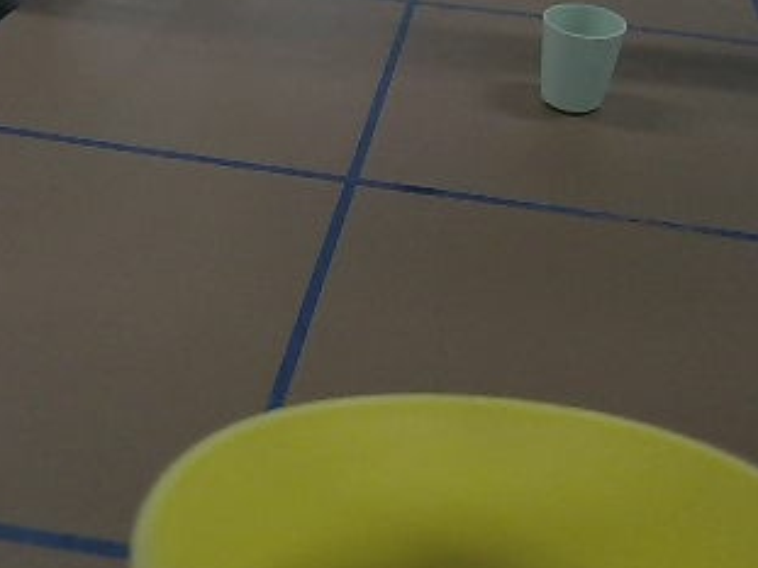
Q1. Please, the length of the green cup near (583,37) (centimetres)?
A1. 10.8 cm

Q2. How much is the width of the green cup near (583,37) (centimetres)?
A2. 6.6 cm

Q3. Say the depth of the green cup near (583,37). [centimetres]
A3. 101.2 cm

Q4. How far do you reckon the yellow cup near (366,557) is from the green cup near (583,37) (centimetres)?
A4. 88.5 cm

